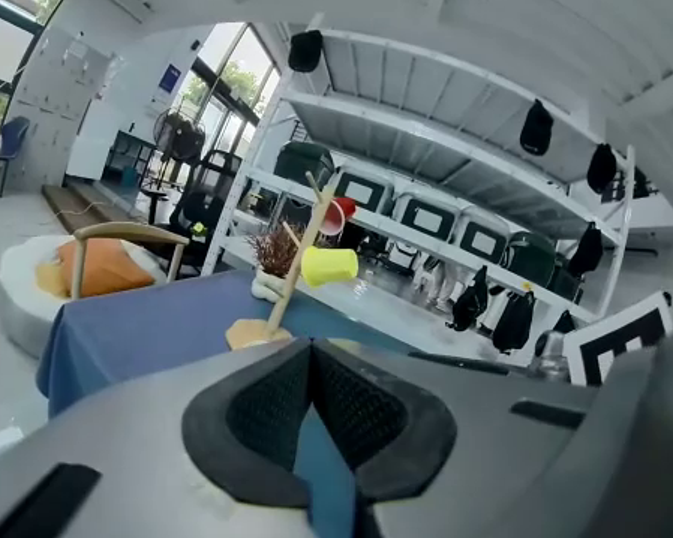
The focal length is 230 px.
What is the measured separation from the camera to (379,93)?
47.42 inches

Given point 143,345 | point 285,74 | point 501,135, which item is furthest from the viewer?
point 501,135

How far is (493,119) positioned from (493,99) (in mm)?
181

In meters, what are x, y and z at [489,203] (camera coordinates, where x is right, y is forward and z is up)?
(0.995, 1.294, 0.388)

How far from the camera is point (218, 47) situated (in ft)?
9.109

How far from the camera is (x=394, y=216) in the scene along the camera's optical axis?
102.3 centimetres

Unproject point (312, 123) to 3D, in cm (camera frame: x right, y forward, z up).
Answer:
(-12.5, 113.9, 84.4)

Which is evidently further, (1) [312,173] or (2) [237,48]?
(2) [237,48]

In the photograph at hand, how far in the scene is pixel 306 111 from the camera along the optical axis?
3.254 ft

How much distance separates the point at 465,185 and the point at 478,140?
1.423ft

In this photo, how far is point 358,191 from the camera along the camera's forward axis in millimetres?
1032

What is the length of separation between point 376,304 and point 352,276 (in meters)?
0.805

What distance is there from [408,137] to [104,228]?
4.032 ft

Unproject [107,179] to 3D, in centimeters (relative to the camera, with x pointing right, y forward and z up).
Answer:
(-326.8, 209.3, 116.7)

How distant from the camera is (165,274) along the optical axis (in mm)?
1091

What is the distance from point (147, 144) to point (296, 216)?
2.862m

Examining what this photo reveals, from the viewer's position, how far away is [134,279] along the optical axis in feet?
2.708

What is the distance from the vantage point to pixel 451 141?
79.7 cm

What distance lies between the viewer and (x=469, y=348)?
1094mm

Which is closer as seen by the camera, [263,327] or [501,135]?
[263,327]

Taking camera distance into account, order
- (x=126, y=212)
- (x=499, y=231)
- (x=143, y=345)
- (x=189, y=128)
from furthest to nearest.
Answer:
(x=189, y=128)
(x=126, y=212)
(x=499, y=231)
(x=143, y=345)

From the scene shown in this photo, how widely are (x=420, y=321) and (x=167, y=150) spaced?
4.091m
